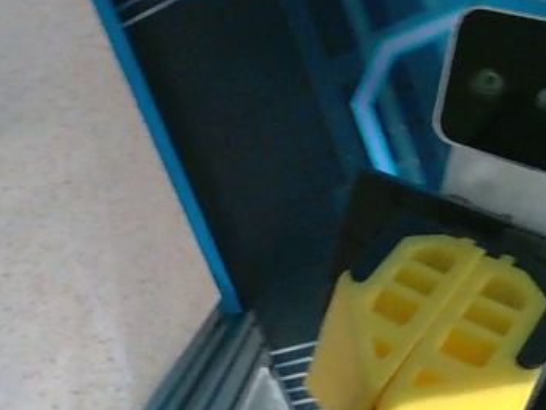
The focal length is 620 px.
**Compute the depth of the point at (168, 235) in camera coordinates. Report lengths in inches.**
24.4 in.

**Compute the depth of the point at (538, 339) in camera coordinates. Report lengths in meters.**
0.148 m.

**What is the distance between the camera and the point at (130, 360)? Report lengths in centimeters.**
48.8 cm.

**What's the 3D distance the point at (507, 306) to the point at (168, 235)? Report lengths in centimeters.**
49.0 cm.

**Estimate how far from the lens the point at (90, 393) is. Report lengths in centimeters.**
42.9 cm.

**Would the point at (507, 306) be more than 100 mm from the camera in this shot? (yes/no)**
Yes.

